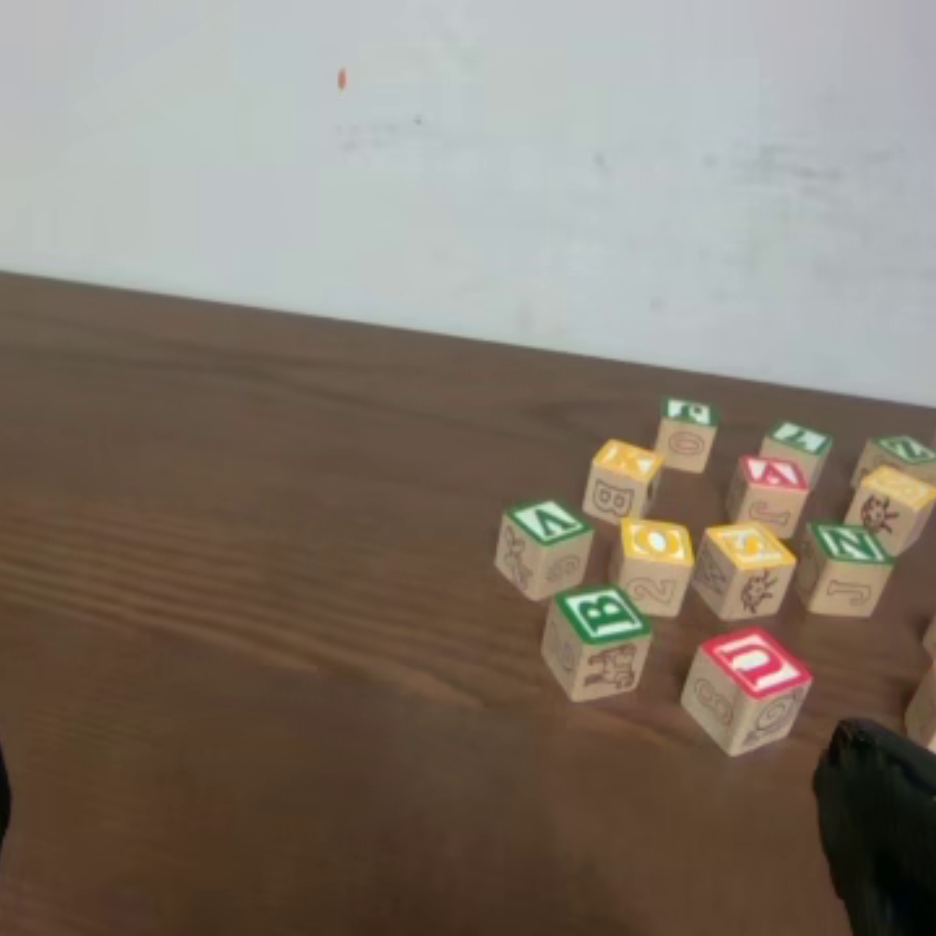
Input: Let's figure out how wide the cube seen at column 750, row 677 is. I need it in millimetres. No need to be exact. Leave out the unit.
Output: 44
